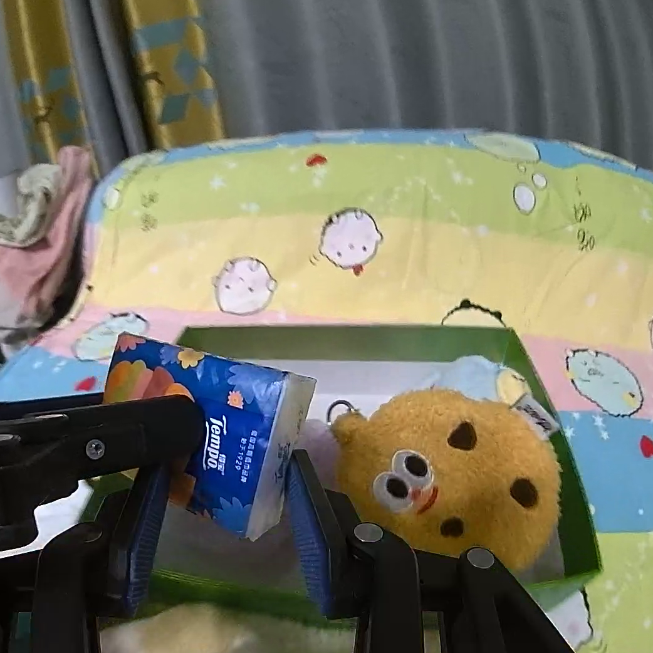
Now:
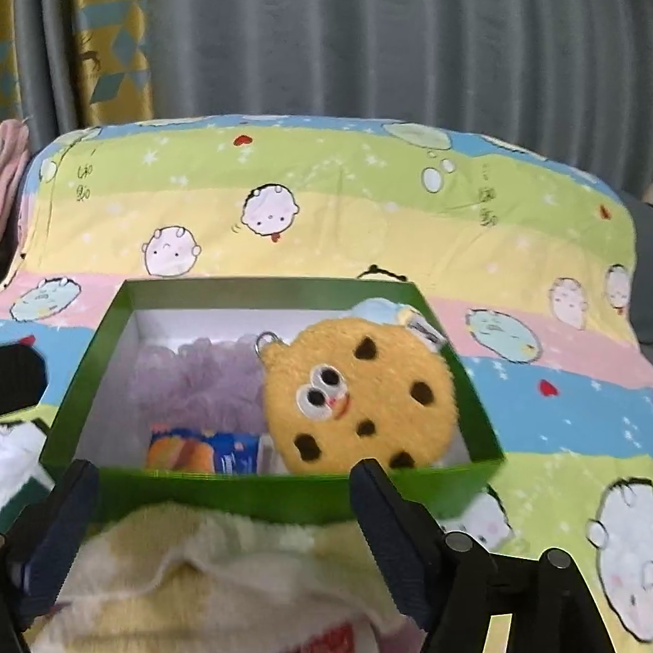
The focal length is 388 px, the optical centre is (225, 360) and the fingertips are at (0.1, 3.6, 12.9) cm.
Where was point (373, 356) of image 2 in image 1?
[470, 444]
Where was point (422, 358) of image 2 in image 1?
[529, 449]
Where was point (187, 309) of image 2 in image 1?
[257, 359]
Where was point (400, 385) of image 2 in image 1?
[498, 482]
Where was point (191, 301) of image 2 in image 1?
[266, 350]
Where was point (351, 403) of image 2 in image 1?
[438, 497]
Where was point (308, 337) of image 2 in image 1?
[392, 414]
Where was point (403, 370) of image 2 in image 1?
[504, 464]
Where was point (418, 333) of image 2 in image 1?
[528, 416]
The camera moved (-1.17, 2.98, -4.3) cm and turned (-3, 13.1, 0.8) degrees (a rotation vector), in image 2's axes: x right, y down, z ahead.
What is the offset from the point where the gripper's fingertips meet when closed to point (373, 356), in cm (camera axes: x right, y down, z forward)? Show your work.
Same point in image 1: (470, 444)
Lens distortion: too large to triangulate
Depth by eye: about 20.9 cm
Right of the camera: about 8.4 cm
Down from the camera: about -0.2 cm
From the fingertips = (right, down, depth) - fingertips = (8.4, -0.2, 20.9) - (0.1, 3.6, 12.9) = (8.3, -3.8, 8.0) cm
Would closing now pinch that exact spot? no
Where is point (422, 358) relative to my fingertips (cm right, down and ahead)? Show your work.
Same point in image 1: (529, 449)
Lens distortion: too large to triangulate
Depth by eye: about 19.6 cm
Right of the camera: about 11.0 cm
Down from the camera: about -0.1 cm
From the fingertips = (right, down, depth) - fingertips = (11.0, -0.1, 19.6) - (0.1, 3.6, 12.9) = (10.9, -3.7, 6.7) cm
Would closing now pinch that exact spot? no
